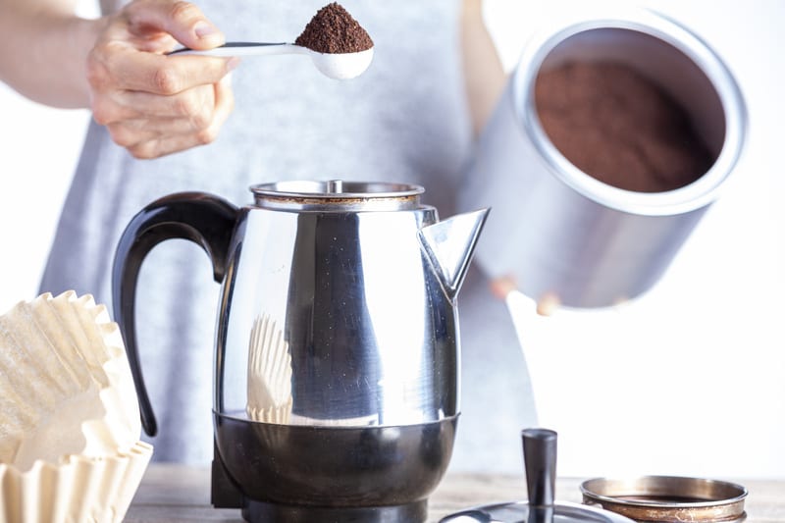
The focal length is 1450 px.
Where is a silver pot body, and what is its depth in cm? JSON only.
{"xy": [322, 342], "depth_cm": 76.1}
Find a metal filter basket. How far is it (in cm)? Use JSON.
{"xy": [667, 497], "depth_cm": 80.1}
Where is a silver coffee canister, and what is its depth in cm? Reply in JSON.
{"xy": [582, 207], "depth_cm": 94.4}
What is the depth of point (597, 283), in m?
1.00
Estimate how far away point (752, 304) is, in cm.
127.7
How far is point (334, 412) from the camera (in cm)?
76.3
